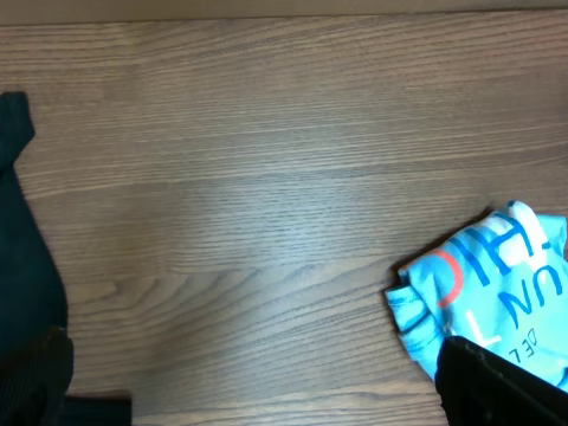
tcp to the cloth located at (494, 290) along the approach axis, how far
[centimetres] 20.3
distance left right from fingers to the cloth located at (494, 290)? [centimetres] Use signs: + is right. +21.0
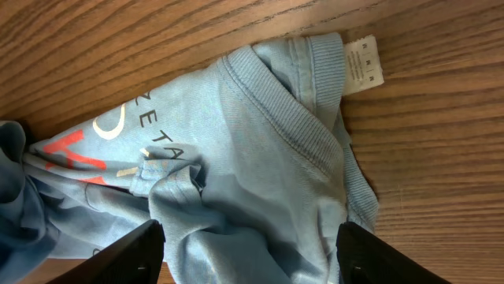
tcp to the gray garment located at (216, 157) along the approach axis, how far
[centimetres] 7.4
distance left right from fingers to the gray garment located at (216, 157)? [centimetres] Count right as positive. -2.2
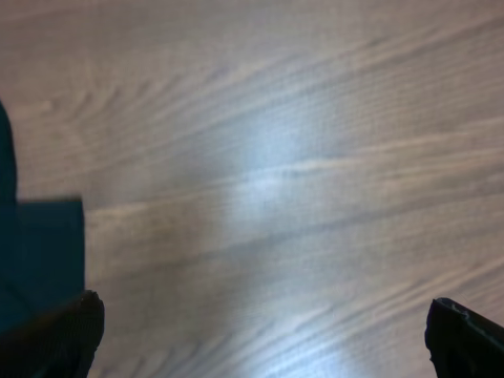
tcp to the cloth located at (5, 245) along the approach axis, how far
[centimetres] 20.5
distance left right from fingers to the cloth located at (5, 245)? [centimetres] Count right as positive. -25.8
